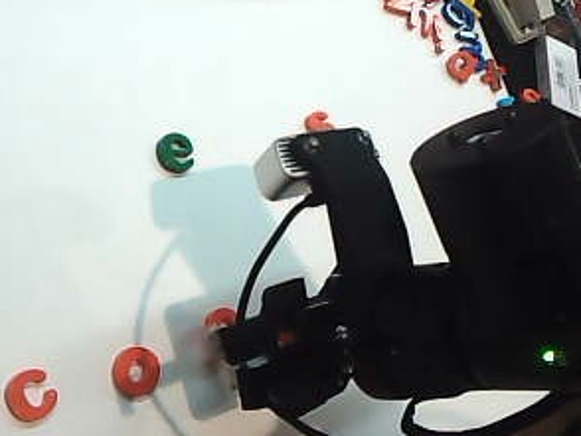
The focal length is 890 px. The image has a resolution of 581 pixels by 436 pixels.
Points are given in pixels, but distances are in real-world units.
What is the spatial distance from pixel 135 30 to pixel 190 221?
122 mm

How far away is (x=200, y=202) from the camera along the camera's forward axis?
0.53 metres

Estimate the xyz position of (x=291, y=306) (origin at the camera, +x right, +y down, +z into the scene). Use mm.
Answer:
(0, 40, 411)

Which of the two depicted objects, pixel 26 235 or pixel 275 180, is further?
pixel 26 235

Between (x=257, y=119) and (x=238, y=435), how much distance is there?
195mm

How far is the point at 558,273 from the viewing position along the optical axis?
33.1cm

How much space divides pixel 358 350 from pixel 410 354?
2.6 cm

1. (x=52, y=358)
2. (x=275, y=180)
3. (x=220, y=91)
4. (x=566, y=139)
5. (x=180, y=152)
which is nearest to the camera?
(x=566, y=139)

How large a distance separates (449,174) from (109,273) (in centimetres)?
21.9

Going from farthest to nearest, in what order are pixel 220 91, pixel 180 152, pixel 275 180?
pixel 220 91 → pixel 180 152 → pixel 275 180

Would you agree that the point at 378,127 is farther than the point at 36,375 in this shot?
Yes

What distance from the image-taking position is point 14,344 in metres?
0.44

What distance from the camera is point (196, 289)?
0.51 m

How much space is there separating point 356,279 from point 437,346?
0.157 feet

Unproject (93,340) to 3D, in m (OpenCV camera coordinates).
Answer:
(-0.100, 0.062, 0.464)

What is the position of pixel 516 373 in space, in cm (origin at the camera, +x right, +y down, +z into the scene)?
(9.0, 6.2, 36.1)

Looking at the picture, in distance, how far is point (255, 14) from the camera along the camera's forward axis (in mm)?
594

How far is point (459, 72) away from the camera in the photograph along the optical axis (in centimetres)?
69.6

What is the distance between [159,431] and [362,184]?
16.8 centimetres

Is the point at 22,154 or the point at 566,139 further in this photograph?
the point at 22,154

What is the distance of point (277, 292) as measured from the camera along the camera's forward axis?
0.41 metres

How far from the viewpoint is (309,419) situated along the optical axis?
523 millimetres

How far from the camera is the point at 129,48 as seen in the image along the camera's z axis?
53.0cm
